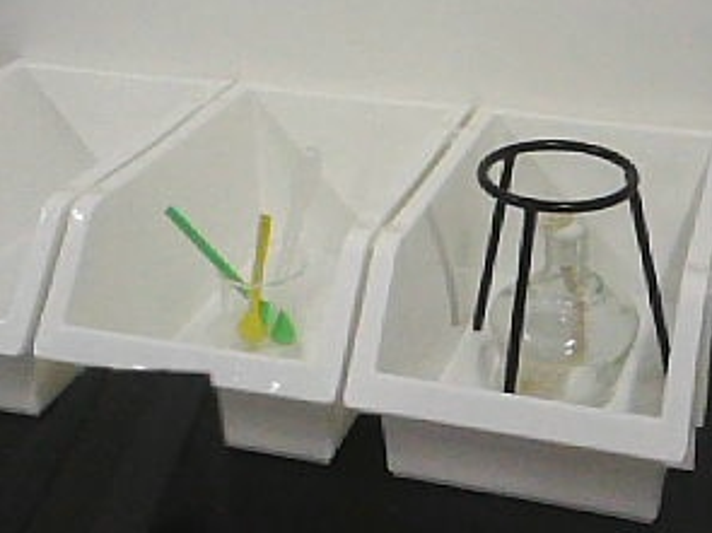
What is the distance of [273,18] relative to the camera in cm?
74.5

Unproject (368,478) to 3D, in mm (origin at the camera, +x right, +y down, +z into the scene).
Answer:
(6, 102, 596)

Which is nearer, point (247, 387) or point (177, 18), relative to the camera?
point (247, 387)

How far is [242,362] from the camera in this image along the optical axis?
57.3 centimetres

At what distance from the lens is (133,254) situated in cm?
65.4

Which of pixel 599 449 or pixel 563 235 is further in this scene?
pixel 563 235

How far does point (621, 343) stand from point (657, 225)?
0.328ft

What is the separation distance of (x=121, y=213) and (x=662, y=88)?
0.311 meters

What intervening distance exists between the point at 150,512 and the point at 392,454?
1.652 feet

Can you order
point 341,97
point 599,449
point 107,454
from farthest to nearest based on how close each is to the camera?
point 341,97 > point 599,449 > point 107,454

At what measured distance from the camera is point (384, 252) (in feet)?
1.856

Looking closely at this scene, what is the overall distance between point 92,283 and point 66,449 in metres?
0.536

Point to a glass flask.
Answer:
(561,326)

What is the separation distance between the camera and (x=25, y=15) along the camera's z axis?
0.806m

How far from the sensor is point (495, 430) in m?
0.530

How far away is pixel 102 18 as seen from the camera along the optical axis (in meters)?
0.787

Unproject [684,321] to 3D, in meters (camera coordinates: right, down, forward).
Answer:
(0.143, 0.025, 0.517)

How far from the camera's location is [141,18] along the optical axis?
777 mm
